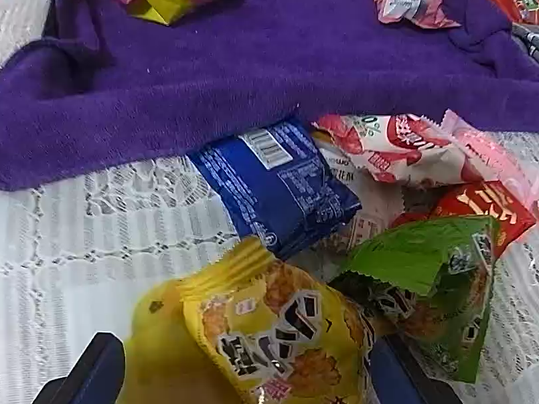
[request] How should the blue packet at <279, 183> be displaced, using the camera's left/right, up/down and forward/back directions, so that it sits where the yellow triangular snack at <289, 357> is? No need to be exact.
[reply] Right 0 cm, down 5 cm and back 4 cm
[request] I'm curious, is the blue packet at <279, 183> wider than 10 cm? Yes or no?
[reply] No
